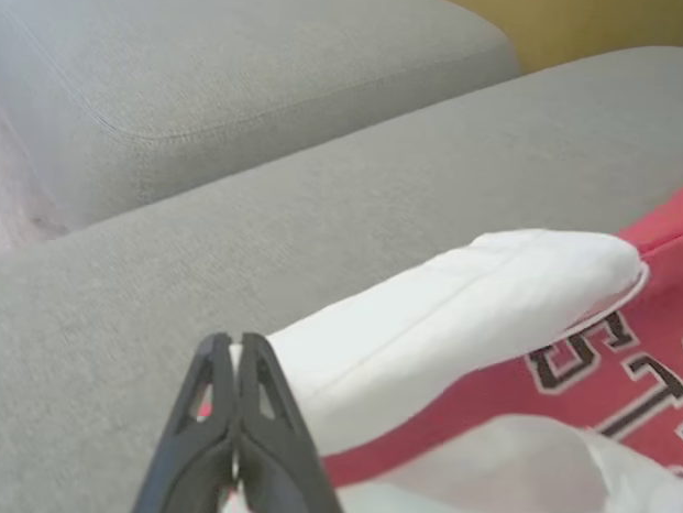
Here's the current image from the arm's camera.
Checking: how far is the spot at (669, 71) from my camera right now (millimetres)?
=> about 577 mm
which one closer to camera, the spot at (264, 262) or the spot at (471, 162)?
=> the spot at (264, 262)
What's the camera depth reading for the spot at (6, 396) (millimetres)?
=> about 207 mm
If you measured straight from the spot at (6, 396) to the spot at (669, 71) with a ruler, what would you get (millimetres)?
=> about 623 mm
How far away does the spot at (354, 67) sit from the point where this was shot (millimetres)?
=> about 601 mm
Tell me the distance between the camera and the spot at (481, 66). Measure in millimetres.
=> about 696 mm
